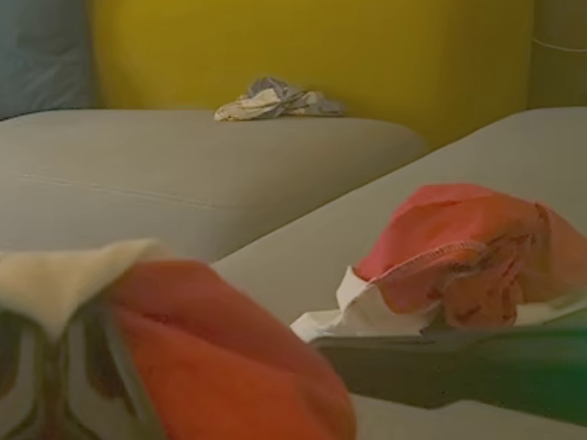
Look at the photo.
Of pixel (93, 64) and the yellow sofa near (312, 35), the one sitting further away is pixel (93, 64).
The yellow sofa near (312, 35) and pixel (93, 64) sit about 0.6 m from each other.
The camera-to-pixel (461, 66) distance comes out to 1.4 m.
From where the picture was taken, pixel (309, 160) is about 1.2 m away.
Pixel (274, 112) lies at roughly 1.4 m from the camera.
